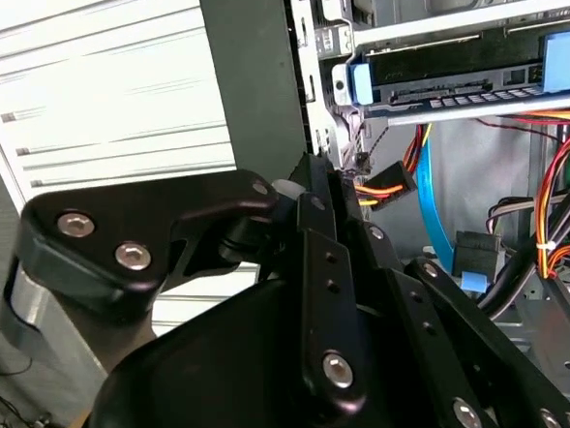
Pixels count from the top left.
Query: Need depth of the spot at (479, 90) from the camera.
Result: 156 millimeters.
Query: what is the distance from camera to the spot at (294, 120) minus the distance to the spot at (333, 330)
Result: 93 millimeters.
Query: If you measured straight from the spot at (443, 388) to the spot at (333, 330) with a ruler, what would you get?
Result: 22 millimeters.
